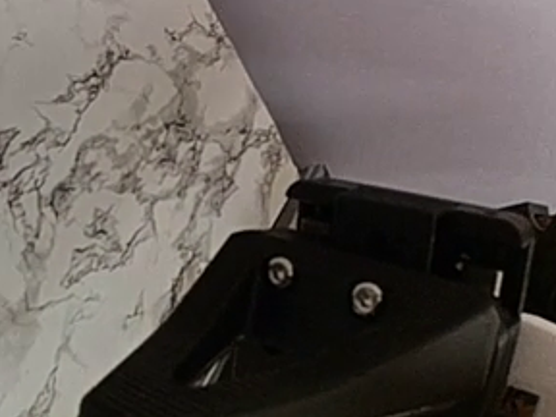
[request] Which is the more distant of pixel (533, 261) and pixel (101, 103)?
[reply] pixel (101, 103)
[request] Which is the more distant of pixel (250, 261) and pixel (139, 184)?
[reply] pixel (139, 184)
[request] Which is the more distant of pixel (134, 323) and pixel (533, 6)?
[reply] pixel (533, 6)
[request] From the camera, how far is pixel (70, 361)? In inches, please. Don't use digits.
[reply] fifteen inches
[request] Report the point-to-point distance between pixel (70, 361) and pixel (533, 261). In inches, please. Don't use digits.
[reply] eleven inches
